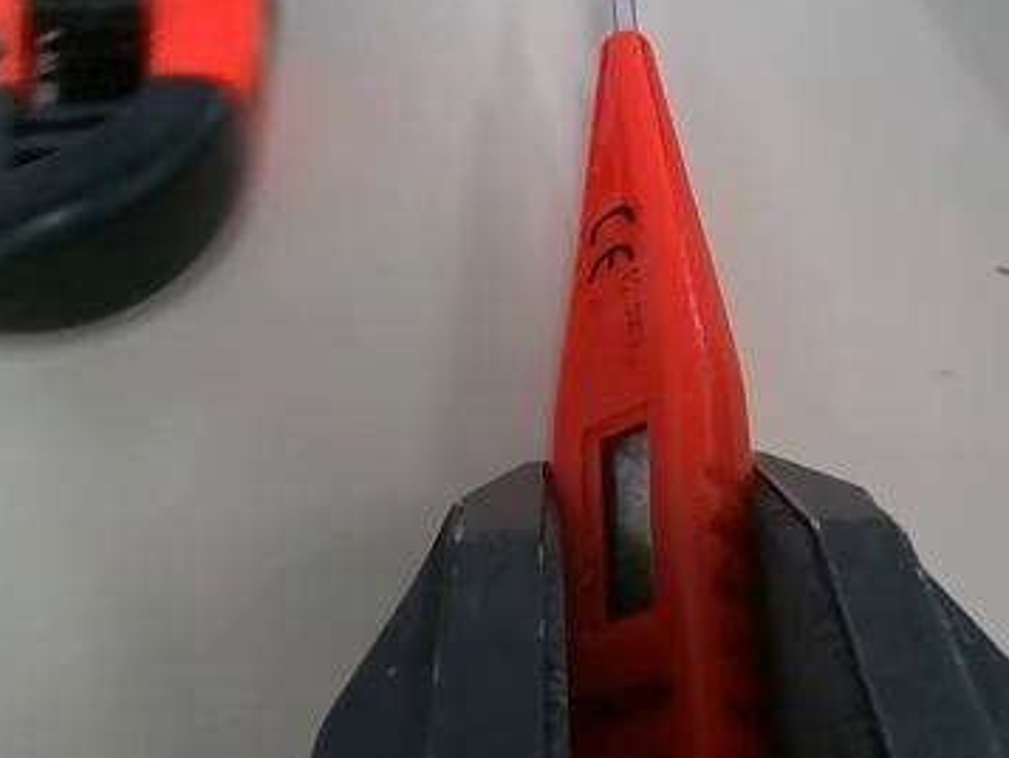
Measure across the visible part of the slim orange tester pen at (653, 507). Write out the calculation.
Real size ≈ 1.5 cm
Opposite edges: (559, 511), (748, 504)
Size in the image = √((748 - 559)² + (511 - 504)²) = 189 px
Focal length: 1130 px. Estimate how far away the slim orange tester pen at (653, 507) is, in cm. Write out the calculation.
Distance from the camera = focal length · real size / size in the image = 1130 · 1.5 / 189 = 9.0 cm
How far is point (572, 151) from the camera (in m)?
0.126
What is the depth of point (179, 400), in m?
0.107
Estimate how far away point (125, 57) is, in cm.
11.7
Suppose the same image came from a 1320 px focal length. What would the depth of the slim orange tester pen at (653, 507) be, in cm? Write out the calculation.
Distance from the camera = focal length · real size / size in the image = 1320 · 1.5 / 189 = 10.5 cm
